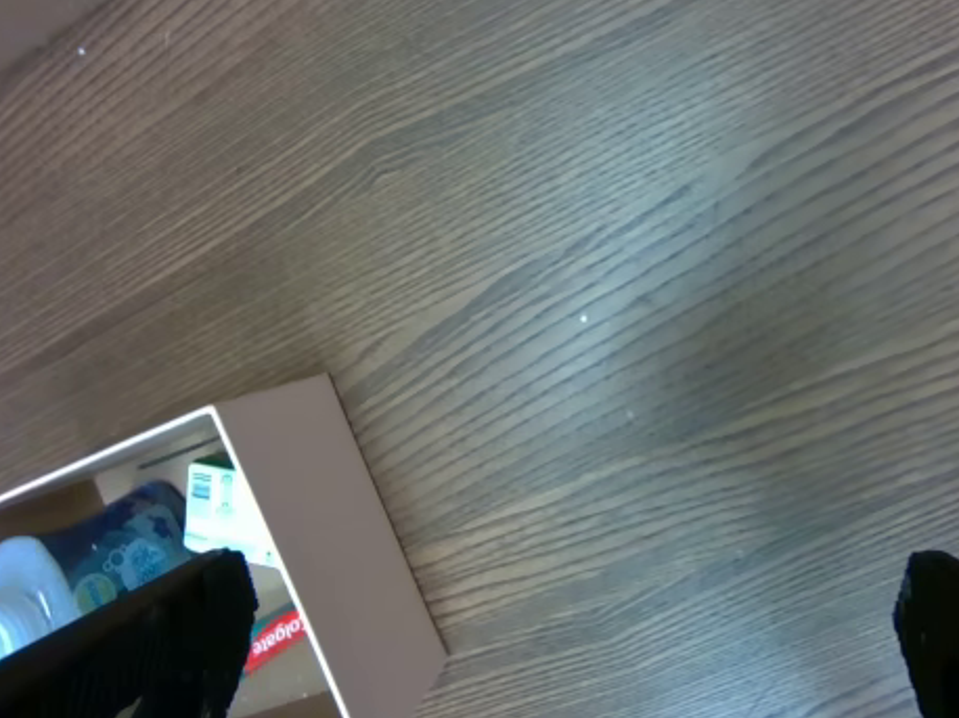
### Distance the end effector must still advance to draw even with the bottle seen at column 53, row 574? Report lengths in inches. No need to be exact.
7 in

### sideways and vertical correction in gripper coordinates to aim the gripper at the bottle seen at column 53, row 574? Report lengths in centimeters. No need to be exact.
left 25 cm, then down 17 cm

